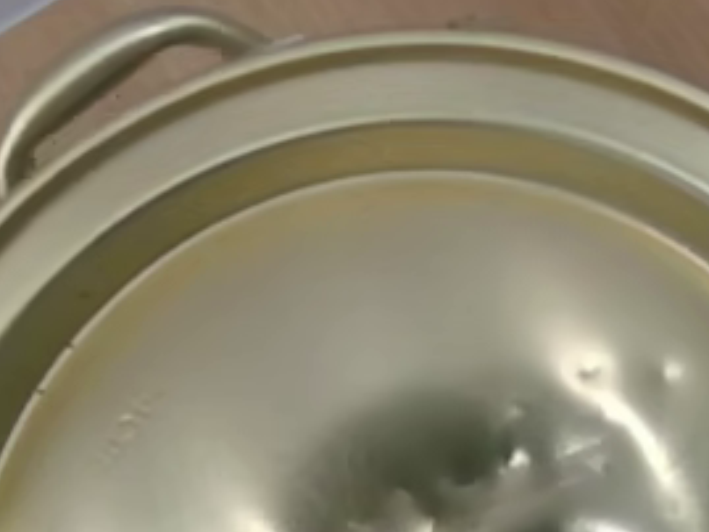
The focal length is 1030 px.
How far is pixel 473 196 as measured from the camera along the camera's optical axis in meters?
0.15

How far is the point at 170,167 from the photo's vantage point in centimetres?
15.2

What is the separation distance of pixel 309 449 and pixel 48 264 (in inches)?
1.78

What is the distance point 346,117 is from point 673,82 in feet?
0.15

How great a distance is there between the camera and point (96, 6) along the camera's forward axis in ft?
0.95

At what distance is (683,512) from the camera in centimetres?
13.5

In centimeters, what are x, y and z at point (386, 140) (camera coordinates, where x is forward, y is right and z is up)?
(14.9, 0.5, 1.8)

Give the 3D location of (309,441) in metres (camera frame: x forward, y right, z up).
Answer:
(0.147, -0.006, -0.025)

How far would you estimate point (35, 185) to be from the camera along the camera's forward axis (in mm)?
153

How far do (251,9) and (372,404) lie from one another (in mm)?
160

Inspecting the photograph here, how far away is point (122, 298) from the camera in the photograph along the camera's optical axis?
0.512 ft

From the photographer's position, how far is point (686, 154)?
0.456 ft

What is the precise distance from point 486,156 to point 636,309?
0.101 feet

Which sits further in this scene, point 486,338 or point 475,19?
point 475,19

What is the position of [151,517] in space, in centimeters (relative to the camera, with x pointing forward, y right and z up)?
(14.9, -2.9, -3.6)

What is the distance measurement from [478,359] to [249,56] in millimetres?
54

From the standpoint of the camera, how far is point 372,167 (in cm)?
15.2

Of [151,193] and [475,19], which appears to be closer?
[151,193]

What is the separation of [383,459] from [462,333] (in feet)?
0.07

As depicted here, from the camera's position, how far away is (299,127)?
0.491 feet
